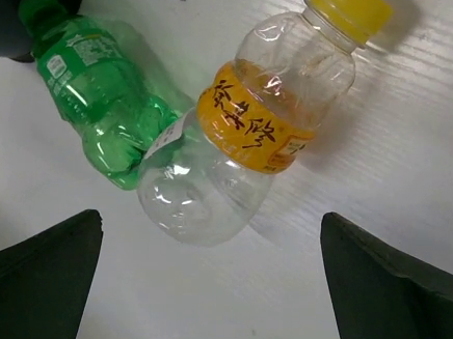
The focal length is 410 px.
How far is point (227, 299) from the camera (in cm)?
27.4
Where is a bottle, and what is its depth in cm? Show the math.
Position in the image: (208, 171)
Edges: (219, 70), (306, 142)
Span in pixels = √((306 - 219)² + (142 - 70)²) = 113 px
Physical span ≈ 5.1 cm
Depth = focal length · physical span / span in pixels = 410 · 5.1 / 113 = 18.5 cm
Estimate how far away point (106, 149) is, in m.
0.242
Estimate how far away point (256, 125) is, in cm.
17.3
